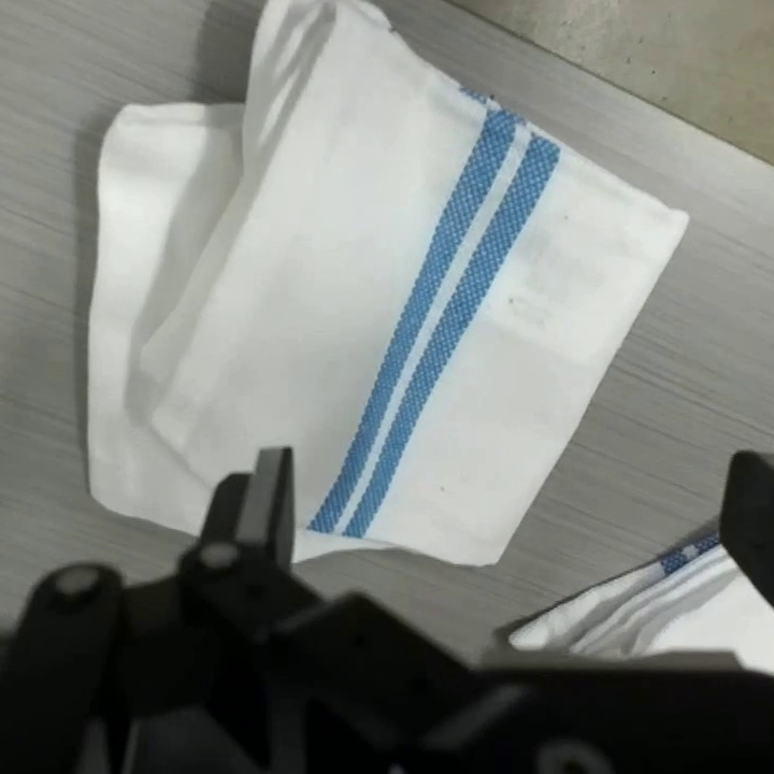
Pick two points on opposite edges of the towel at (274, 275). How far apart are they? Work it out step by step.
Physical size ≈ 18.0 cm
Endpoints: (99, 179), (570, 437)
Size in the image = sqrt((570 - 99)^2 + (437 - 179)^2) = 537 px
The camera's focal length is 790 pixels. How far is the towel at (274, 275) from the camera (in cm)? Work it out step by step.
Distance = focal length * physical size / size in the image = 790 * 18.0 / 537 = 26.5 cm
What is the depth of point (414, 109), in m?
0.23
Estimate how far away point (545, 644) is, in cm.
31.9
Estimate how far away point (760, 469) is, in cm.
15.0
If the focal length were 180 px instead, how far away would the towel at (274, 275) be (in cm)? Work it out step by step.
Distance = focal length * physical size / size in the image = 180 * 18.0 / 537 = 6.0 cm
